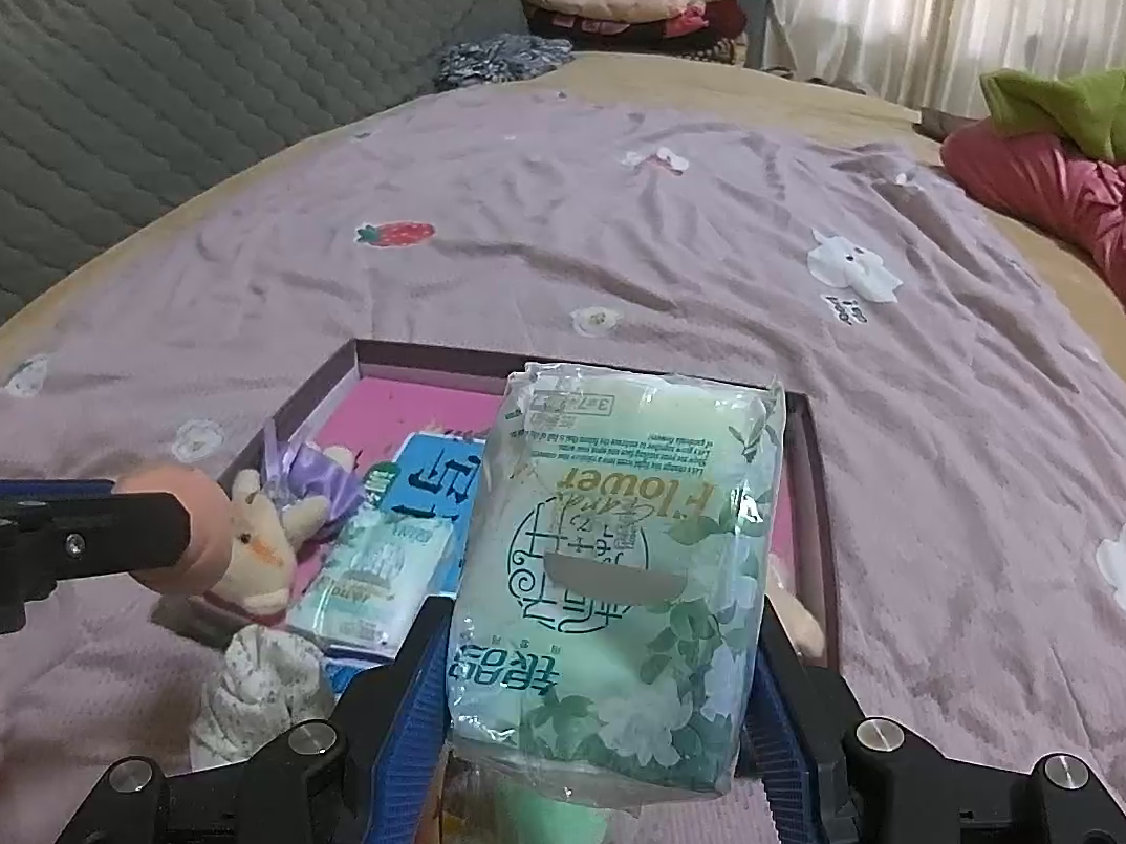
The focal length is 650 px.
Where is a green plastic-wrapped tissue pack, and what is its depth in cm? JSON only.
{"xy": [625, 576], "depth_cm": 10.4}
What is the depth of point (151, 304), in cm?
46.3
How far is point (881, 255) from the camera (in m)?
0.588
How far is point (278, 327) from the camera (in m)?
0.453
